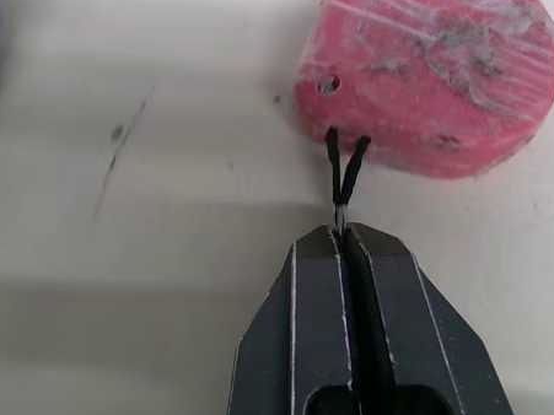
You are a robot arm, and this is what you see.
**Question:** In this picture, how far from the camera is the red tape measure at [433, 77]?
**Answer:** approx. 10.2 cm

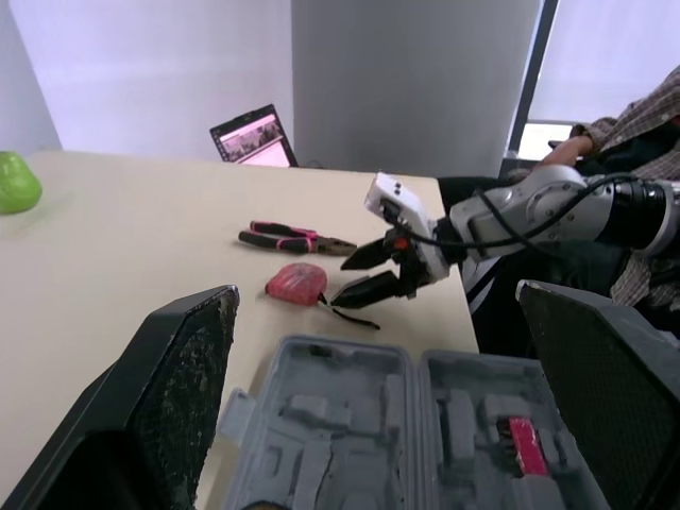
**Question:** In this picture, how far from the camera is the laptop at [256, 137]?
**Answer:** approx. 97.9 cm

